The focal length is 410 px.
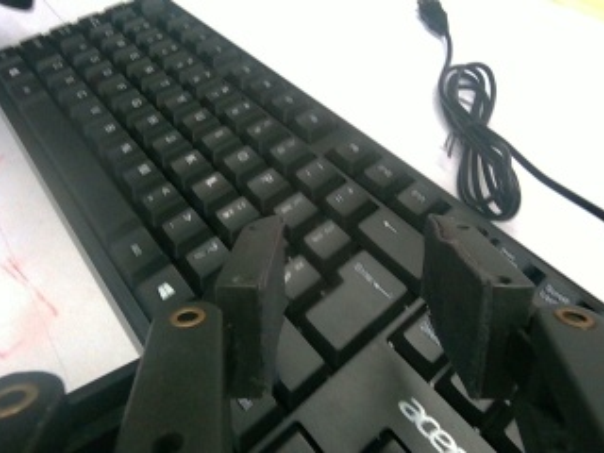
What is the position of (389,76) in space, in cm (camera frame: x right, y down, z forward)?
(5.5, -9.4, 25.3)

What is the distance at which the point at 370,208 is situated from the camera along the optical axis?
0.163 m

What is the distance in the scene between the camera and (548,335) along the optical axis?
2.42 inches

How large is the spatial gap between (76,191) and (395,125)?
0.161 m

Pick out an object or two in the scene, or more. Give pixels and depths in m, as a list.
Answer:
- Acer logo (433, 419): 0.119 m

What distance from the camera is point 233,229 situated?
0.160 m

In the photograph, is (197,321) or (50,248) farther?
(50,248)

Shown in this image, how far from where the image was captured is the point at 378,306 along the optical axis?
0.449 feet

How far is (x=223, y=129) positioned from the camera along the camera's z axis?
196mm

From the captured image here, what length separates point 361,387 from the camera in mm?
125

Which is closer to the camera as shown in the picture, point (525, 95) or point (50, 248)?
point (50, 248)

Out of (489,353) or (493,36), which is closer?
(489,353)

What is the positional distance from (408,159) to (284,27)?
0.153m

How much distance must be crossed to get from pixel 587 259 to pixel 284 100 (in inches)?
6.09

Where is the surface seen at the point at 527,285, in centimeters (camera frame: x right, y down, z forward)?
(3.8, 1.0, 6.8)

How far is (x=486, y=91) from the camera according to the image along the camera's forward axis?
0.226 metres

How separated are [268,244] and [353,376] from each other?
60 mm

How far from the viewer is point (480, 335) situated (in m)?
0.071
